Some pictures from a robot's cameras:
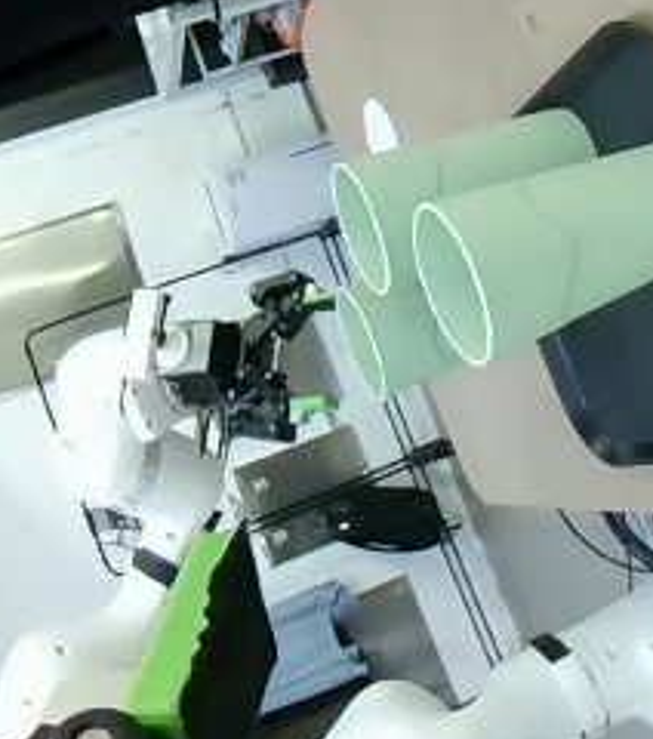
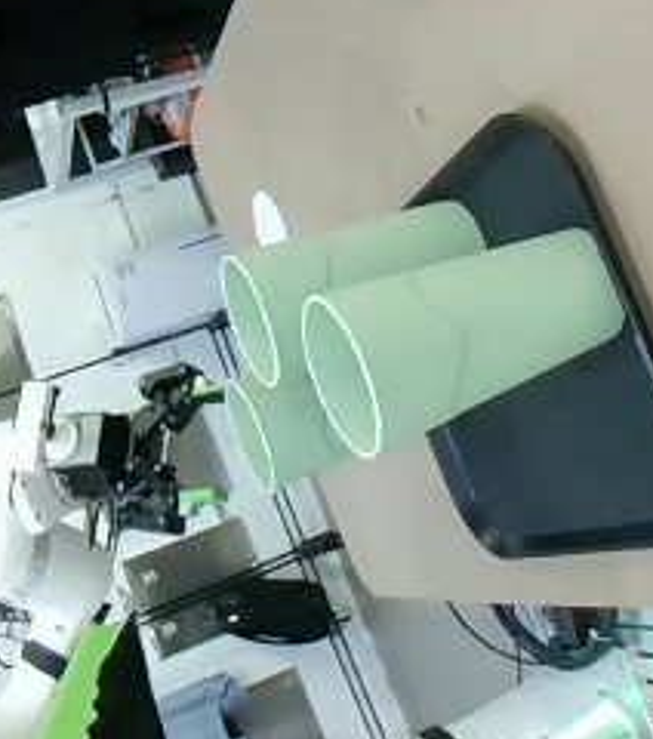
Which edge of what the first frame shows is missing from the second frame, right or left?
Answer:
Left.
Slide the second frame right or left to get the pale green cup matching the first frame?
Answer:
Right.
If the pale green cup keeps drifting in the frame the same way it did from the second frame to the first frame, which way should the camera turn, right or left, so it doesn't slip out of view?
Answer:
Right.
